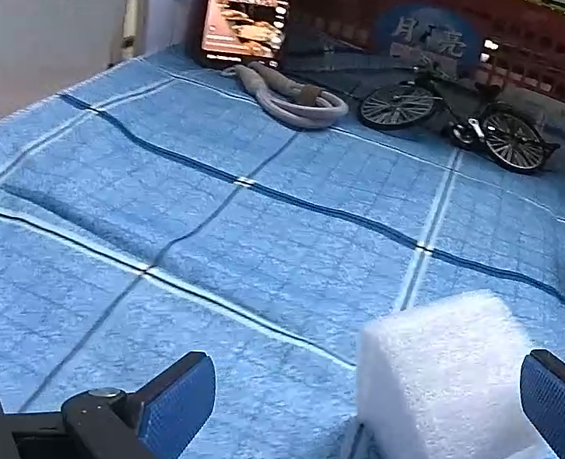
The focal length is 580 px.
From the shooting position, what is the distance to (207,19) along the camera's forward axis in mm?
495

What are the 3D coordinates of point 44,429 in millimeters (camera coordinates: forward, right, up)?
(92, -42, -34)

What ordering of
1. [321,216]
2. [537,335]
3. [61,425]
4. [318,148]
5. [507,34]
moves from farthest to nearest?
[507,34] > [318,148] > [321,216] > [537,335] > [61,425]

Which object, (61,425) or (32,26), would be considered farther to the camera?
(32,26)

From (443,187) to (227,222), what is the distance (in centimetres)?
15.6

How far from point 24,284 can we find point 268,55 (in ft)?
1.12

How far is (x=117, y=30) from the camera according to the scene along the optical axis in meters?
0.42

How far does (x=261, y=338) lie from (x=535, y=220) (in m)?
0.23

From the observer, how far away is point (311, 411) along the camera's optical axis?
0.699 feet

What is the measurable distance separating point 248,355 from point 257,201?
115mm

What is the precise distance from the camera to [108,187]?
0.30 metres

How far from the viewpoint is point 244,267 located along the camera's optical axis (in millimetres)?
278

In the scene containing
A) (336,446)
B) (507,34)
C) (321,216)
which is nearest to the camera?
(336,446)

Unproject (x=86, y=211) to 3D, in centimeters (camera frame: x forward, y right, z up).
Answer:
(28.2, -9.9, 0.9)

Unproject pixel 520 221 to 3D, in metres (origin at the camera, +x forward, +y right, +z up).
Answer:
(0.365, 0.157, 0.005)

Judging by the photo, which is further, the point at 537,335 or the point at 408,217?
the point at 408,217

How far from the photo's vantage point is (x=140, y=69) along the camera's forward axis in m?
0.43

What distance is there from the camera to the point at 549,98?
0.50m

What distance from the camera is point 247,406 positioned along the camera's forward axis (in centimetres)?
21.0

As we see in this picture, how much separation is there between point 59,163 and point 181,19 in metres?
0.24

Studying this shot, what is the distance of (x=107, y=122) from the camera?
0.35 m

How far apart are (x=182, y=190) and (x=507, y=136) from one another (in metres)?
0.30

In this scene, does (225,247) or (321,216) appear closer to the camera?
(225,247)
